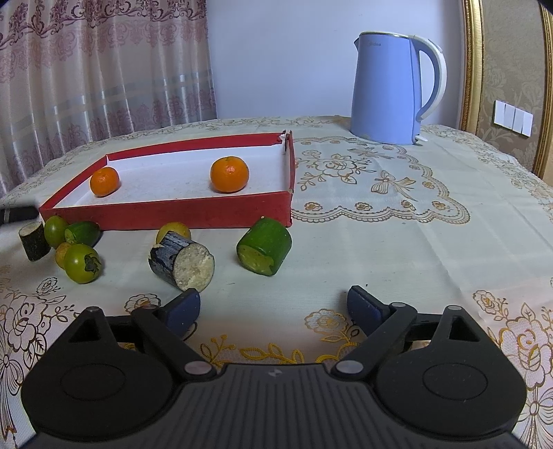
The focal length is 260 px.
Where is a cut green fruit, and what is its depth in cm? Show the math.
Location: (263, 247)
Opposite edges: (250, 270), (278, 221)
Size in the image = √((278 - 250)² + (270 - 221)²) = 56 px
True size ≈ 3.8 cm
Depth = focal length × true size / size in the image = 260 × 3.8 / 56 = 17.6 cm
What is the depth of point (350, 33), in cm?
78.7
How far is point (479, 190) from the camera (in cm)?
27.8
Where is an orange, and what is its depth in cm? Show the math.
Location: (229, 173)
Opposite edges: (210, 174), (249, 174)
Size in the image = 249 - 210 = 39 px
True size ≈ 4.3 cm
Depth = focal length × true size / size in the image = 260 × 4.3 / 39 = 28.7 cm
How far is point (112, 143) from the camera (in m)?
0.57
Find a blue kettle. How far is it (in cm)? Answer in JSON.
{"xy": [389, 111], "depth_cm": 41.2}
